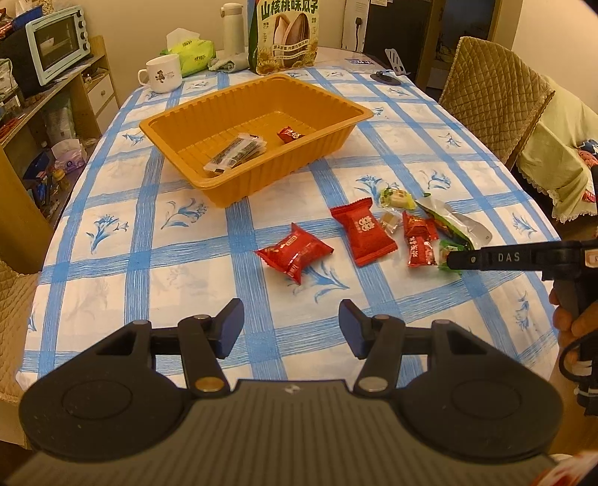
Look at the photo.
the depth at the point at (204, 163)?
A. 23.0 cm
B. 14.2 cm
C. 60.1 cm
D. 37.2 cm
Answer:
D.
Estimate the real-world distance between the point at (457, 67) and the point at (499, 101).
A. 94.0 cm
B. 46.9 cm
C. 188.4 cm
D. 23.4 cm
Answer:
D.
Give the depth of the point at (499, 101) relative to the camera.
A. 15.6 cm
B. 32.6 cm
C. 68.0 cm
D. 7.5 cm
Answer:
C.
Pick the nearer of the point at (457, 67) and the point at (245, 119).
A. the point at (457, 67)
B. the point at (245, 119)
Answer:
B.
